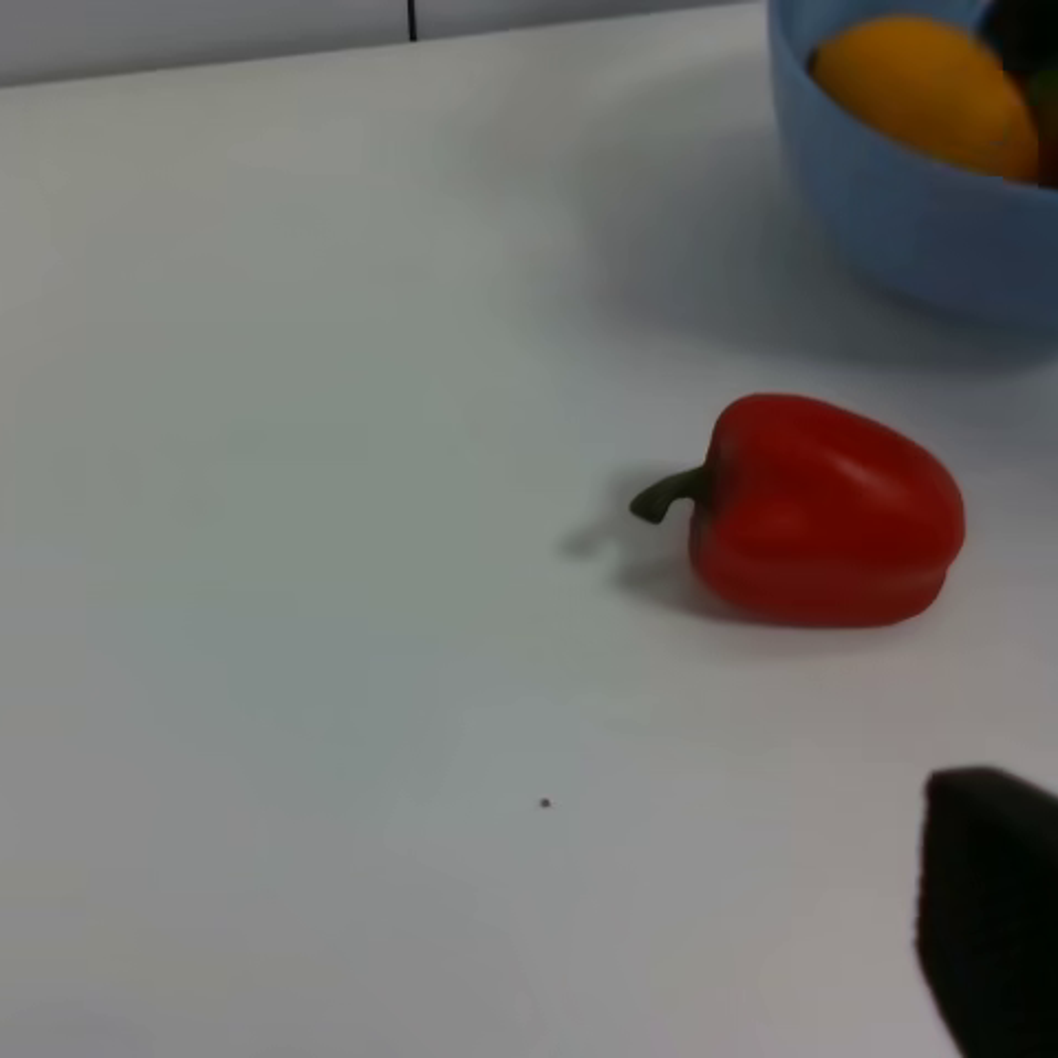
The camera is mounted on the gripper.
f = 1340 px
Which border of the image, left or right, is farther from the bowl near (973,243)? left
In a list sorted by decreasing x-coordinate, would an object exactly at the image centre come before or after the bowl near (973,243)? after
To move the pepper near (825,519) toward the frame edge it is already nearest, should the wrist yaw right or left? left
